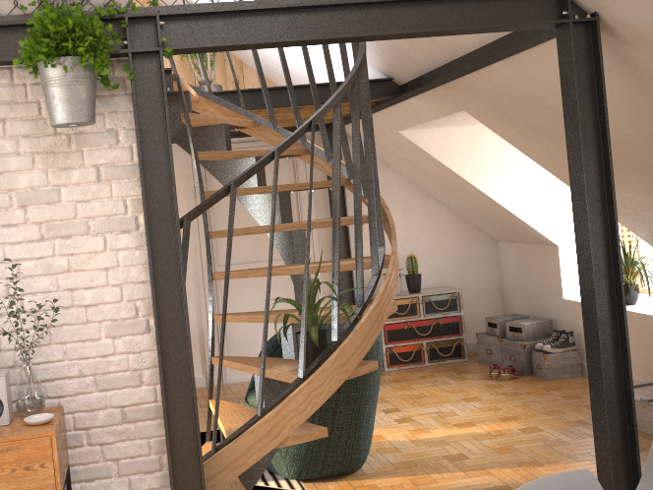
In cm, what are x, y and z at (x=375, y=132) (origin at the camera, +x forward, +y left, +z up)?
(786, -43, 101)

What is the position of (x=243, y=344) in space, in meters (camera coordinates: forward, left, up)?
(8.43, 0.81, -0.96)

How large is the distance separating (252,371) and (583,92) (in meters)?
2.05

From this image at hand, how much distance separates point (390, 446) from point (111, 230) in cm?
307

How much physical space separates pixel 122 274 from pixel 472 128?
4676 mm

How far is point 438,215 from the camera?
885 cm

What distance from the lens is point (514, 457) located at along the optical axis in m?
5.50

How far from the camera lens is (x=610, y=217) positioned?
396 cm

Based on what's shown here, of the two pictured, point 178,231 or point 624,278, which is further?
point 624,278

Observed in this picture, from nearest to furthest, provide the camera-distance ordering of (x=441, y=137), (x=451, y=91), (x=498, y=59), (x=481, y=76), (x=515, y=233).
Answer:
(x=498, y=59)
(x=481, y=76)
(x=451, y=91)
(x=441, y=137)
(x=515, y=233)

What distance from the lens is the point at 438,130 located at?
295 inches

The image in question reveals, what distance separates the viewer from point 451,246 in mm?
8896

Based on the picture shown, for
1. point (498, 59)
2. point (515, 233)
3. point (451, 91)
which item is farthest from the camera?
point (515, 233)

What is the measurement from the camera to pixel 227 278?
381 cm

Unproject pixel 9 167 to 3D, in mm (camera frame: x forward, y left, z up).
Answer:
(3418, 1278, 310)

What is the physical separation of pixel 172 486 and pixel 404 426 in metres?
3.12

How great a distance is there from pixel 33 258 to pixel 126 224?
0.39 m

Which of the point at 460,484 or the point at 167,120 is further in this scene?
the point at 460,484

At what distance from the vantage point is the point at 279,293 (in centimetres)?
849

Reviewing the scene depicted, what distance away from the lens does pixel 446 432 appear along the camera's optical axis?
20.2 feet

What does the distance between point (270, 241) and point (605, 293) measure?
150cm

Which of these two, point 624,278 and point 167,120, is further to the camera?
point 624,278

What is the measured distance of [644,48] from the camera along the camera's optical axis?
3.94m
